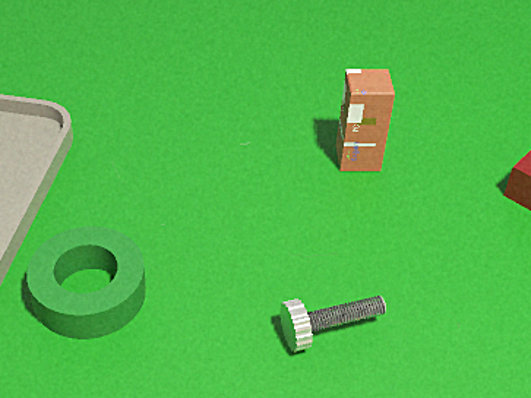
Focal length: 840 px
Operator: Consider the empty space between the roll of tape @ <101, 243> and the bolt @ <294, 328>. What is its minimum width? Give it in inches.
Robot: Approximately 2.7 in.
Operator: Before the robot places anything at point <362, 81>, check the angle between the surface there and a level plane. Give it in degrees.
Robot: Approximately 0 degrees.
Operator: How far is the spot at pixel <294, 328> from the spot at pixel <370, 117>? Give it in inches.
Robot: Approximately 5.6 in.
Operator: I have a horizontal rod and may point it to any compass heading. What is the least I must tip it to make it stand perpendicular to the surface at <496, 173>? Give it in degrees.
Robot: Approximately 90 degrees.
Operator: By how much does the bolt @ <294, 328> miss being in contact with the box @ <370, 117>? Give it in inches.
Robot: Approximately 4.1 in.
